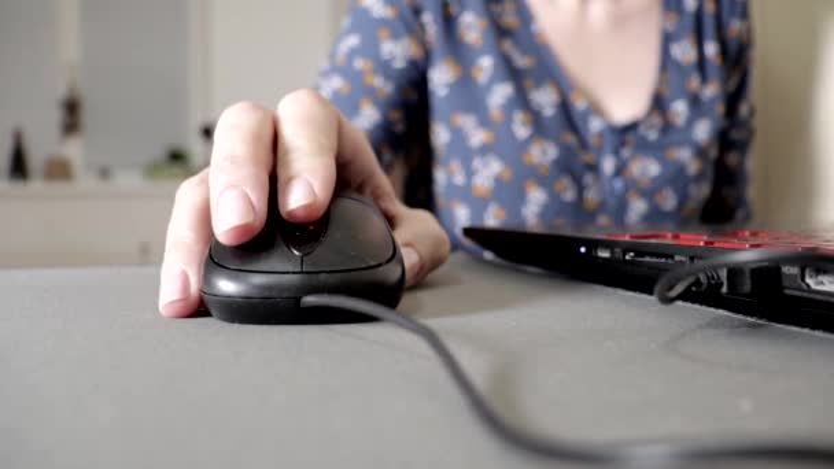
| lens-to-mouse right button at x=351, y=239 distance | 14 in. |
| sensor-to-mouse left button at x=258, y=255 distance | 13 in. |
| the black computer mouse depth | 13 in. |
